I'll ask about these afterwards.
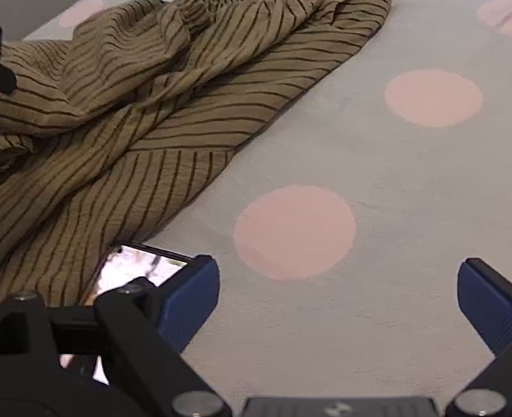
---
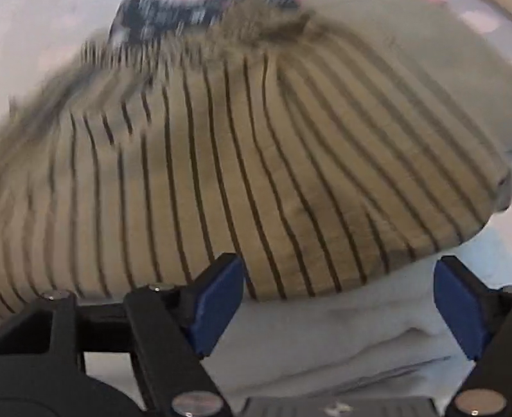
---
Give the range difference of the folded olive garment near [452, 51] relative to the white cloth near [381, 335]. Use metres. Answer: 0.238
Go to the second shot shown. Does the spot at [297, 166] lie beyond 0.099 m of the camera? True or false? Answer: true
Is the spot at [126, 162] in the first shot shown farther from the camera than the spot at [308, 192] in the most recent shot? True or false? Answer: true
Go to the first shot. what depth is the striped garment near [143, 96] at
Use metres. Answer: 0.352
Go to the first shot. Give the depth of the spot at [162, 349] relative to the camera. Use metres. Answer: 0.076
